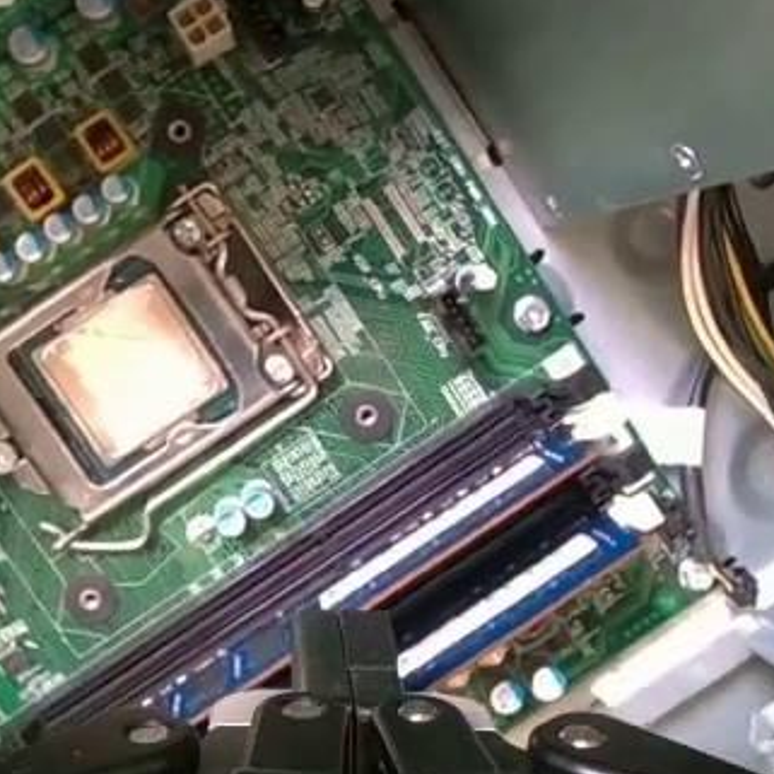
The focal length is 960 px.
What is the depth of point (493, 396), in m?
0.215
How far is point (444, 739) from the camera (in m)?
0.115
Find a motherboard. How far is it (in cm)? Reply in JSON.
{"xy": [25, 307], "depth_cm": 20.7}
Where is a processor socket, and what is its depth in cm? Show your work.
Pixel: (148, 372)
Edge pixels: (22, 457), (275, 280)
Size in pixels = √((275 - 22)² + (457 - 280)²) = 309 px
Actual size ≈ 6.7 cm
Depth = focal length × actual size / size in pixels = 960 × 6.7 / 309 = 20.8 cm
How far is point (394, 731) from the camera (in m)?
0.119
